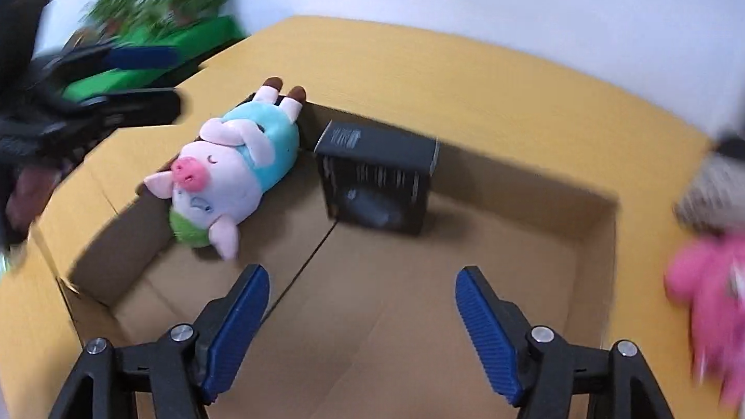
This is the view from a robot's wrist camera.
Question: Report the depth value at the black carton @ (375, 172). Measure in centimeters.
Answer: 26.8 centimeters

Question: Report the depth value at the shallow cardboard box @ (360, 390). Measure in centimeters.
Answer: 21.4 centimeters

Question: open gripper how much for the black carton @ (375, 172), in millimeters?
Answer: 97 millimeters

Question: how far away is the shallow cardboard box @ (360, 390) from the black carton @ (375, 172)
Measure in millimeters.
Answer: 184 millimeters

